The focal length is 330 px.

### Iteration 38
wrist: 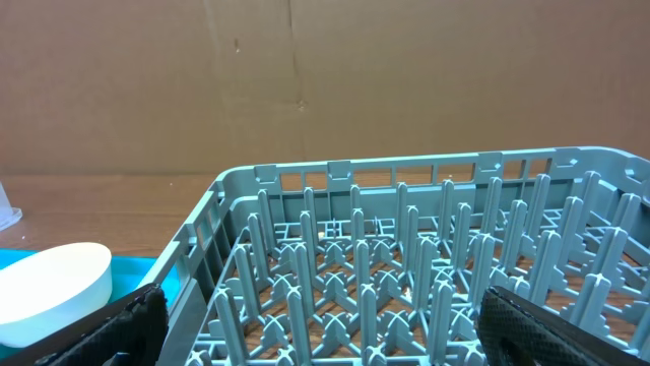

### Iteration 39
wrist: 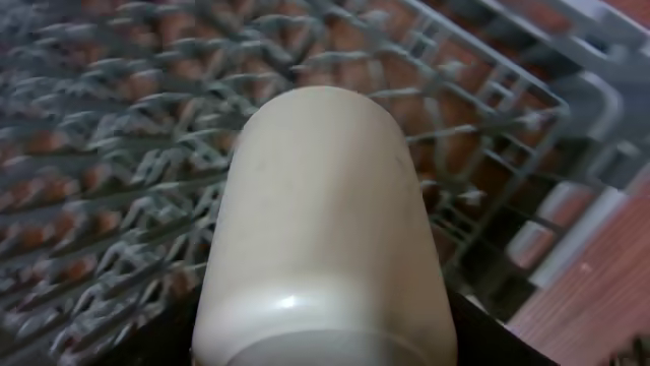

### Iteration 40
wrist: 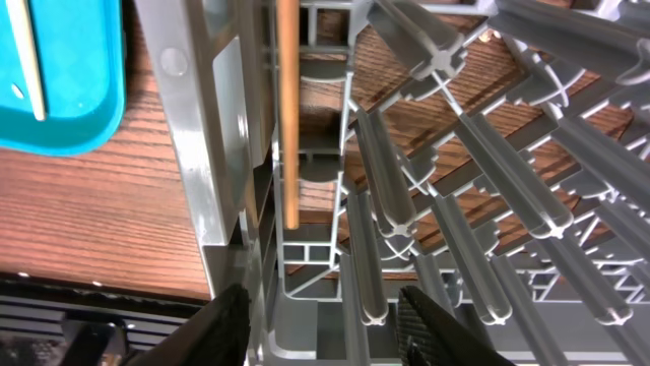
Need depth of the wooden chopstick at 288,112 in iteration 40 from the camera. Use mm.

147

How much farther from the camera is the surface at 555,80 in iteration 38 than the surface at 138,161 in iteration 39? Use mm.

213

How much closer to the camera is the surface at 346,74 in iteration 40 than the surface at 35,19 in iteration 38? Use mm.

465

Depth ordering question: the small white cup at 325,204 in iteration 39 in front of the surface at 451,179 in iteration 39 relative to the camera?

yes

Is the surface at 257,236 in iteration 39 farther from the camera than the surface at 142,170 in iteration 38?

no

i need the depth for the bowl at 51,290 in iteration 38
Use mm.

324

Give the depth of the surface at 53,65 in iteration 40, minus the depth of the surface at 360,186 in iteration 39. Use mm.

91

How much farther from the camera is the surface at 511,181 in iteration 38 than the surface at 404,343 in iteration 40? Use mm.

322

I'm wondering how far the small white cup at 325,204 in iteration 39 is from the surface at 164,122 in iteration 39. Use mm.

280

